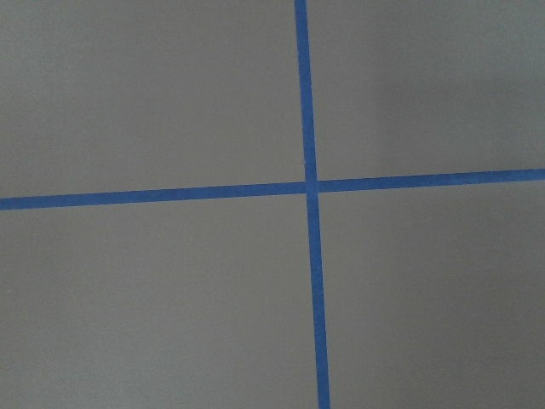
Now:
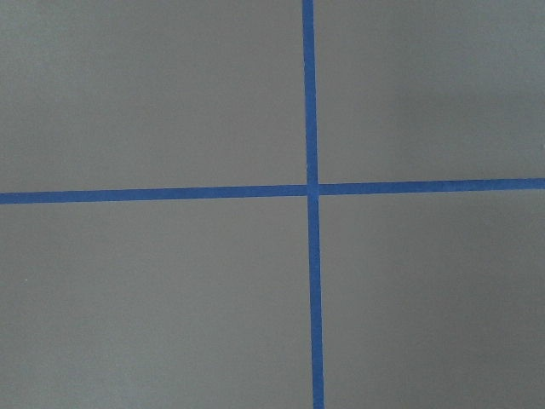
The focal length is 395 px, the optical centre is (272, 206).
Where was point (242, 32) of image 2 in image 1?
[231, 21]
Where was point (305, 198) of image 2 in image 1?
[304, 196]
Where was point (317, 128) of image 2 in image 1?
[314, 121]
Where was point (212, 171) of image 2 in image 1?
[204, 170]
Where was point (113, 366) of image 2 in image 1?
[106, 380]
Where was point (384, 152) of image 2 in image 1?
[386, 144]
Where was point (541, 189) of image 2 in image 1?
out of view
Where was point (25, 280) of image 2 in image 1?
[9, 292]
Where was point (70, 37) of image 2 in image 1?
[47, 30]
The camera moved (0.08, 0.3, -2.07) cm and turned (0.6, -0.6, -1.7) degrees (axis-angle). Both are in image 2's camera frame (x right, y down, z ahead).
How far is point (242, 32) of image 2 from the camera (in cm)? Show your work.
In image 1: (231, 21)
Lens distortion: small
With the camera's turn undone = (231, 21) rotated by (-0.6, 0.6, 1.7) degrees = (241, 25)
Parallax in y = 25 - 32 = -7 px, too small to triangulate
Estimated depth ≈ 35.6 cm
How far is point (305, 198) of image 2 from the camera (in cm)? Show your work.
In image 1: (304, 196)
Lens distortion: small
With the camera's turn undone = (304, 196) rotated by (-0.6, 0.6, 1.7) degrees = (308, 201)
Parallax in x = 308 - 305 = 3 px, too small to triangulate
Estimated depth ≈ 35.7 cm
